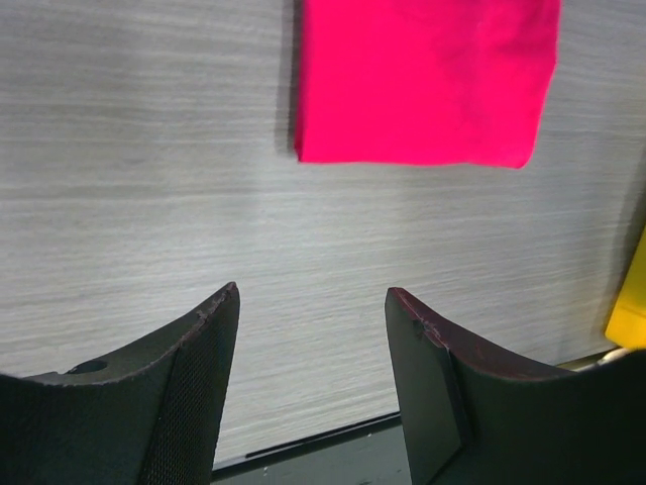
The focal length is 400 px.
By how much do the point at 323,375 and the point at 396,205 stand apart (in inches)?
6.30

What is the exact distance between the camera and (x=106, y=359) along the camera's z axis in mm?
80

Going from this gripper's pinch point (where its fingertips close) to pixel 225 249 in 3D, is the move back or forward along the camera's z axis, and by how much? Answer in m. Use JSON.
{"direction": "forward", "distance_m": 0.130}

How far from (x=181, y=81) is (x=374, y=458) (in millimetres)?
384

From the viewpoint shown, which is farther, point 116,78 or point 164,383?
point 116,78

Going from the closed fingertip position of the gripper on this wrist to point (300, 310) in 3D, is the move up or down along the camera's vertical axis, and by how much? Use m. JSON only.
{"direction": "down", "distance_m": 0.035}

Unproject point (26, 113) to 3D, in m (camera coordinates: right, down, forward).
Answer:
(-0.161, -0.071, 0.212)

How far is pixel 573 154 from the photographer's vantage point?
1.310 feet

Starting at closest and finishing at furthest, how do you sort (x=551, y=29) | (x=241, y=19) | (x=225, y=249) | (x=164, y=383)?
(x=164, y=383) < (x=241, y=19) < (x=225, y=249) < (x=551, y=29)

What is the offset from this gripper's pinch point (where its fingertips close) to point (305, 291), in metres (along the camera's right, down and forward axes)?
(-0.011, 0.019, 0.167)

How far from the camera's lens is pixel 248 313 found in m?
0.301

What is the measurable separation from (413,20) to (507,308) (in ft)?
0.993

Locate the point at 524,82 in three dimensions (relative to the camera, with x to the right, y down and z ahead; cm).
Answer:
(16.2, -13.1, 31.7)

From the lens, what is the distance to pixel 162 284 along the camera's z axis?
268mm

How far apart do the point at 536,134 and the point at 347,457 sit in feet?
1.179

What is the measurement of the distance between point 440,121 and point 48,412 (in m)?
0.301

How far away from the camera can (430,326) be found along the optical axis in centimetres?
10.1

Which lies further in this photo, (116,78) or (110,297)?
(110,297)

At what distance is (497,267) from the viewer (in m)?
0.400

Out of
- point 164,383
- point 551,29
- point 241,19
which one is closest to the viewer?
point 164,383

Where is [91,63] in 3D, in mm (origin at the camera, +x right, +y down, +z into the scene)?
(-129, -101, 217)

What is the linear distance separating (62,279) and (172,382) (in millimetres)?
209

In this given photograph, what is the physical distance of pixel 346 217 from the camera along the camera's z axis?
0.312 meters

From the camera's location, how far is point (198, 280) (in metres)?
0.278

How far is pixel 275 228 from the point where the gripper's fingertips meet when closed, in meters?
0.148

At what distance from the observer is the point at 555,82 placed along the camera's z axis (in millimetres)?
362

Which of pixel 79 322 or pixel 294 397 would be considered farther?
pixel 294 397
